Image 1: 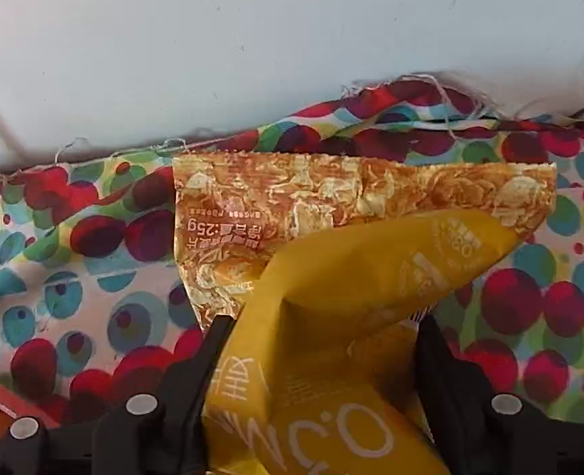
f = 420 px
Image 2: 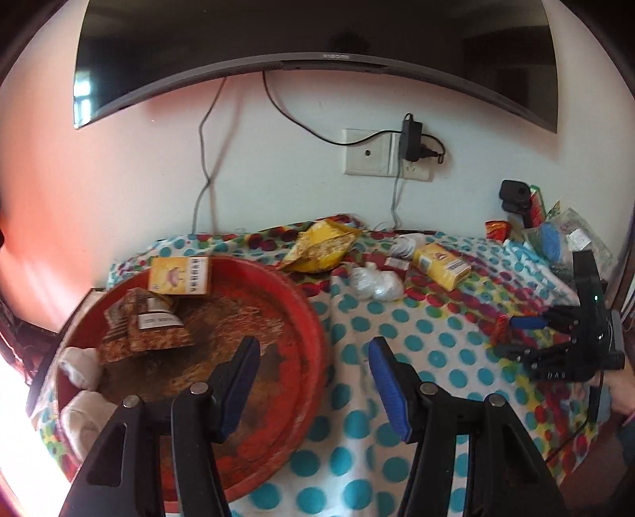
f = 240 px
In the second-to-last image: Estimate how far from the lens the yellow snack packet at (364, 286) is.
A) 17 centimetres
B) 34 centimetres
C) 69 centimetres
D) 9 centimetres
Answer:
D
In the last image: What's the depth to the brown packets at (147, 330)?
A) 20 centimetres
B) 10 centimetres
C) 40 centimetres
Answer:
A
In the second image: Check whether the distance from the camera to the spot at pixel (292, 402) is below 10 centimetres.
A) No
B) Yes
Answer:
A
